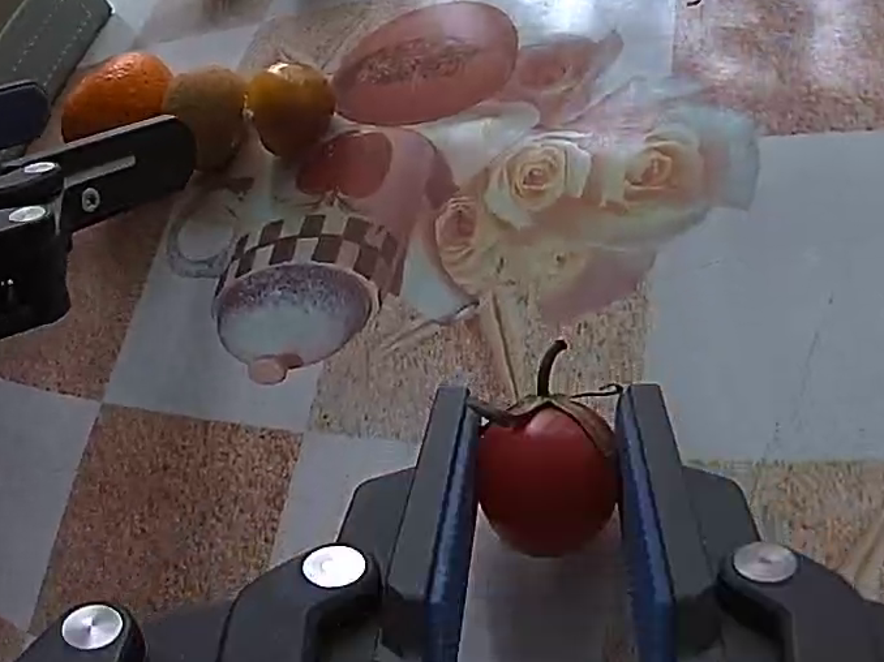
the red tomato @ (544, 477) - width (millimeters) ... 23
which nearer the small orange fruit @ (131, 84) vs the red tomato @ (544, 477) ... red tomato
